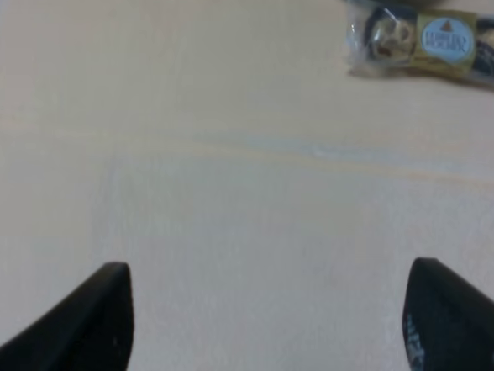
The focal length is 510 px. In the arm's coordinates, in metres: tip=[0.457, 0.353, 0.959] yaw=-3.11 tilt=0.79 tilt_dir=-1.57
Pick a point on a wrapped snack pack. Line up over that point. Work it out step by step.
Wrapped snack pack: pixel (436, 40)
Where the gripper would land: (248, 346)
Error right in the picture ≈ 0.111 m
Error up in the picture ≈ 0.167 m
Picture right, in the arm's axes = (cos(yaw), sin(yaw)) = (cos(-3.11), sin(-3.11)) = (-1.000, -0.032)
Picture up, in the arm's axes = (-sin(yaw), cos(yaw)) = (0.032, -1.000)
Move = error right · picture right + error up · picture up = 0.111 · (-1.000, -0.032) + 0.167 · (0.032, -1.000) = (-0.106, -0.171) m
Target = tip + move = (0.457, 0.353) + (-0.106, -0.171) = (0.351, 0.182) m
Length of the move = √((-0.106)² + (-0.171)²) = 0.201 m
Lined up already (within 0.02 m)? 0.201 ≥ 0.02, so no
